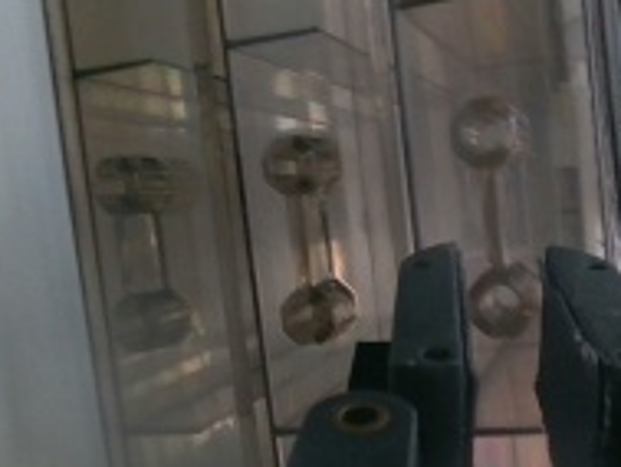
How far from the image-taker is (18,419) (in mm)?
136

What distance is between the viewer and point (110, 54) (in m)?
0.147

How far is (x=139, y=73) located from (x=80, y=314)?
0.049 m

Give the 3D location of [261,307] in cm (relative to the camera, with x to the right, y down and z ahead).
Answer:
(-0.8, 1.3, 12.6)

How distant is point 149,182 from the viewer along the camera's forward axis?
144 millimetres

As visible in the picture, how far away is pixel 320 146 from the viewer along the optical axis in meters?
0.110

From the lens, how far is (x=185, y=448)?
14.6 centimetres

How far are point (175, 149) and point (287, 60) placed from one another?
2.9 cm

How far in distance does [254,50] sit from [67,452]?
0.084 metres

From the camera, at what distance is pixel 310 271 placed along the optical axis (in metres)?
0.112

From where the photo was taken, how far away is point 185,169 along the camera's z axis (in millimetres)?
141

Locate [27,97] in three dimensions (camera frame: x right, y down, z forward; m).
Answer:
(-0.052, -0.025, 0.146)

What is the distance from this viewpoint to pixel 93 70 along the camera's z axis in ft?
0.488
